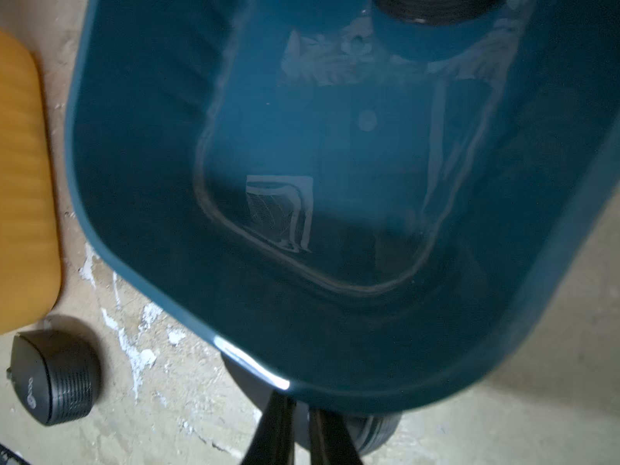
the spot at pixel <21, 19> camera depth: 21.1 cm
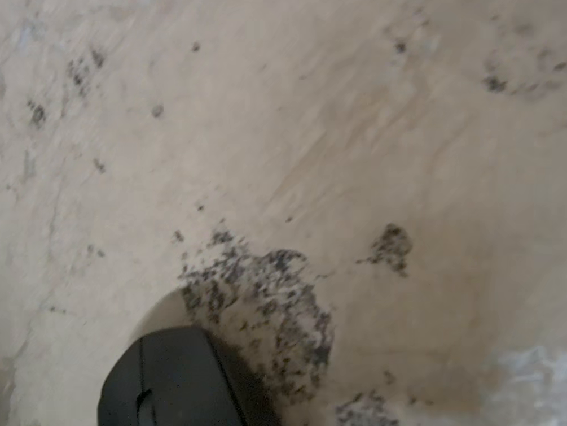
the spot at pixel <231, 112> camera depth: 12.6 cm
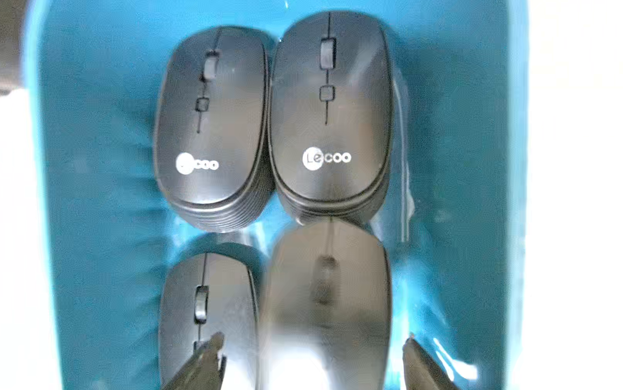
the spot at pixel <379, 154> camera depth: 11.4 cm
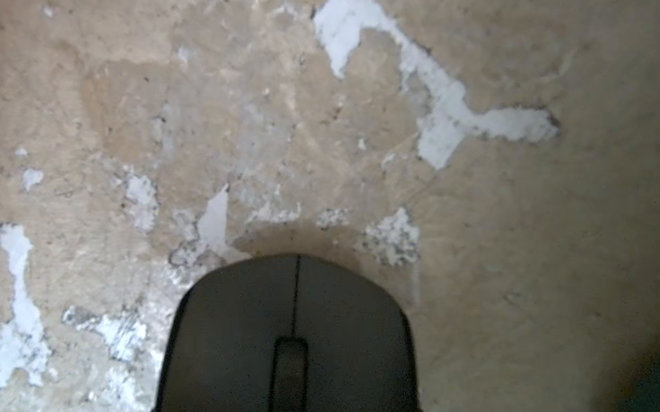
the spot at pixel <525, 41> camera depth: 9.4 cm
